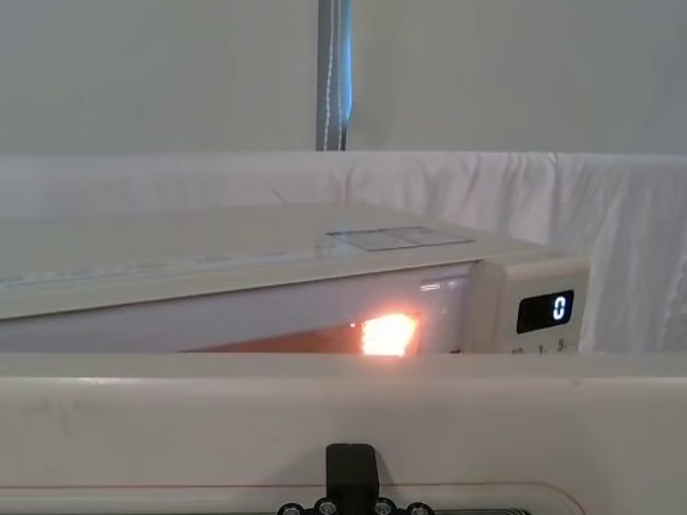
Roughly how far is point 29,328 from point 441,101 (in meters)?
0.904

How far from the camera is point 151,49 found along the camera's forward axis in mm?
744

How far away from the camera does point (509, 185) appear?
0.784 metres

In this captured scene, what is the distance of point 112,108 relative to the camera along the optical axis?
73.8 cm

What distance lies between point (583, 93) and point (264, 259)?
1.051m

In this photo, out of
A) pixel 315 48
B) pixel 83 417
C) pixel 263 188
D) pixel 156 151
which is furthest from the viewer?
pixel 315 48

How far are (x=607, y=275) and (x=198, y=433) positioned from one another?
2.996ft

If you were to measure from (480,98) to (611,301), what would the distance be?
447 mm

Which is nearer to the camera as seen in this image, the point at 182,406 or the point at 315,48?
the point at 182,406

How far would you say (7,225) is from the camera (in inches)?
17.05

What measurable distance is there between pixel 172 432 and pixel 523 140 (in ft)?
3.502

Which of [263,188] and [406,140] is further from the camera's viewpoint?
[406,140]

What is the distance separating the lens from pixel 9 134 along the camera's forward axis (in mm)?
685

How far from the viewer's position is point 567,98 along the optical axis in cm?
112.4

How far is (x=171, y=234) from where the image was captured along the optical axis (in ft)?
1.293

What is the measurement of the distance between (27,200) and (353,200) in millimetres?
360

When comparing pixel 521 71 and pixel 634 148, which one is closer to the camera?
pixel 521 71

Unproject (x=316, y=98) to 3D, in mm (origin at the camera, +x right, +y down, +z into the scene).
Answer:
(-46, -263, 872)

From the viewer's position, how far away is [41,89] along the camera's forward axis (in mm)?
692

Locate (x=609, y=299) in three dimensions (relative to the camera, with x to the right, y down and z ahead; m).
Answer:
(0.470, 0.074, 0.942)

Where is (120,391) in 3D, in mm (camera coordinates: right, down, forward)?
(-72, 43, 164)

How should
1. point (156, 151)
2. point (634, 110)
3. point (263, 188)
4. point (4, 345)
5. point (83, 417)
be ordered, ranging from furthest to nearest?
point (634, 110) → point (156, 151) → point (263, 188) → point (4, 345) → point (83, 417)

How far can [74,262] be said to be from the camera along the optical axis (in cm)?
30.1
